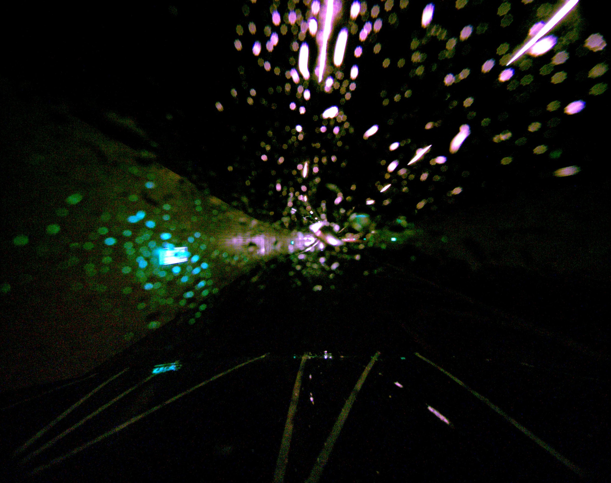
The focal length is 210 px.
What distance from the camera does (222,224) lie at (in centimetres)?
742

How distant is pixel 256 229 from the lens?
43.7 ft

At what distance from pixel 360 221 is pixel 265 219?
35329 mm

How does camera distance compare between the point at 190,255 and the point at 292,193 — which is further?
the point at 292,193

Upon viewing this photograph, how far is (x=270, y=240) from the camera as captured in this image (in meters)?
17.9

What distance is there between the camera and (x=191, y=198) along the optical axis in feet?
17.2

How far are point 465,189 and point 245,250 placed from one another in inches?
515

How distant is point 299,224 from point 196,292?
29.7 meters

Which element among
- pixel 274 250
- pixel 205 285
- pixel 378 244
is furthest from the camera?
pixel 378 244

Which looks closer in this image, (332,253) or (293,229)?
(332,253)

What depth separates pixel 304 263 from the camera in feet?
47.4

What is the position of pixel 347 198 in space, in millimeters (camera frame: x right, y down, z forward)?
(3542, -3976, 18780)

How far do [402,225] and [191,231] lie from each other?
23506 mm

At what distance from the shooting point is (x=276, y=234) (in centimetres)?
2055

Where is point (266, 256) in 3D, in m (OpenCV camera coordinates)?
(-3.08, 0.91, 16.26)

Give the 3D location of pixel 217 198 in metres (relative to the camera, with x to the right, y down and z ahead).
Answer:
(-2.92, -1.49, 7.02)

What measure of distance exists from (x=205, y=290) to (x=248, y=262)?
5363mm

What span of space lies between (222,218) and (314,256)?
45.5ft

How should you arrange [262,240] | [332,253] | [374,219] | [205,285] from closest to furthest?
[205,285], [262,240], [332,253], [374,219]

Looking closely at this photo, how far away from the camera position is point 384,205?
23.7m

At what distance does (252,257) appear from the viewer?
40.6ft

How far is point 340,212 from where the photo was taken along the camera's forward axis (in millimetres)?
29312

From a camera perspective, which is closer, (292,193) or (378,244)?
(292,193)
